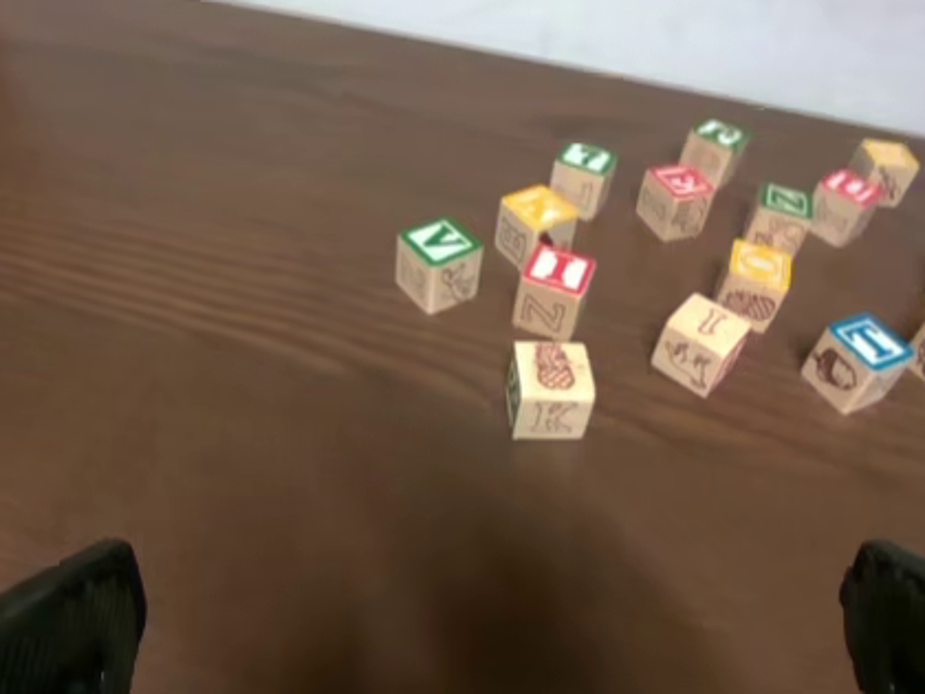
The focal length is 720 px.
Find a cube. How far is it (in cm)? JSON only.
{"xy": [441, 252], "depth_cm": 33.4}
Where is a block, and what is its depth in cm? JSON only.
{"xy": [705, 331], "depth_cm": 31.7}
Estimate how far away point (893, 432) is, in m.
0.327
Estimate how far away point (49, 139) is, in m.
0.415
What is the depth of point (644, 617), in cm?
25.1
